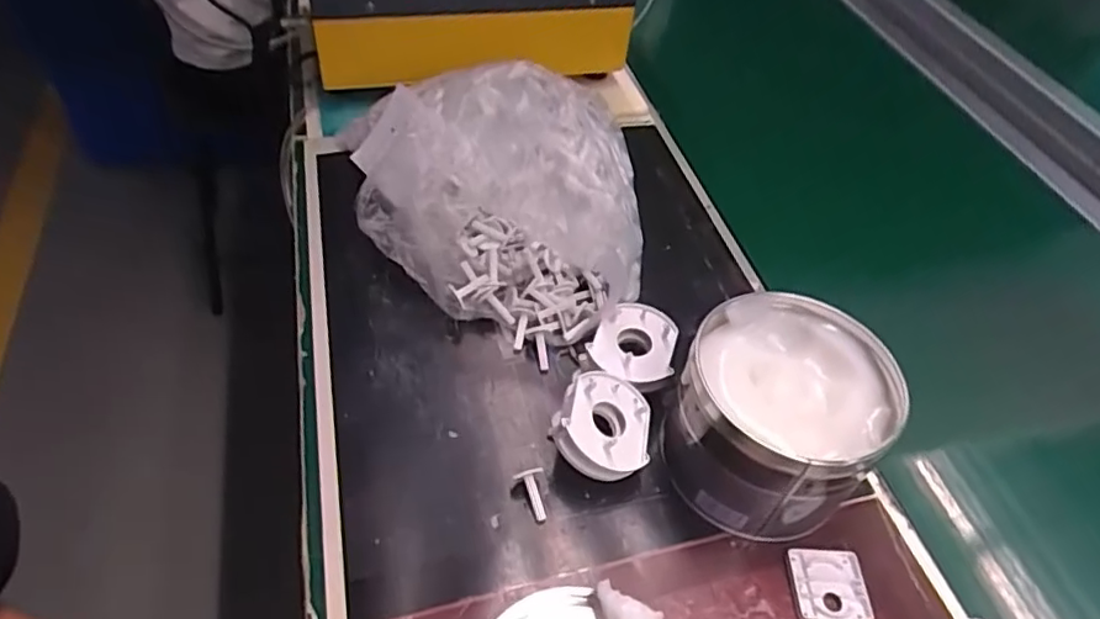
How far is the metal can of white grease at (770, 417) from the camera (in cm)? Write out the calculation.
Endpoints: (784, 292), (784, 542)
Real size: about 16.7 cm
Apparent size = 542 - 292 = 250 px
Focal length: about 690 px
Depth = focal length * real size / apparent size = 690 * 16.7 / 250 = 46.1 cm
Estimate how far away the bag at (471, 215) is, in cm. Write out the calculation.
Endpoints: (399, 85), (593, 332)
Real size: about 26.7 cm
Apparent size = sqrt((593 - 399)^2 + (332 - 85)^2) = 314 px
Depth = focal length * real size / apparent size = 690 * 26.7 / 314 = 58.7 cm
